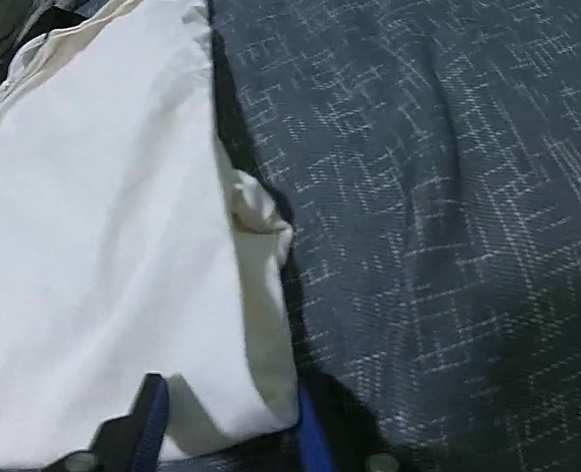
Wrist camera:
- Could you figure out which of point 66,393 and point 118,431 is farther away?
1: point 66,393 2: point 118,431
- 1
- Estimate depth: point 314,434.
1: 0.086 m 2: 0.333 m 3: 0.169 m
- 1
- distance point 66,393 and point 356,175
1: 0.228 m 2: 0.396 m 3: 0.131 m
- 3
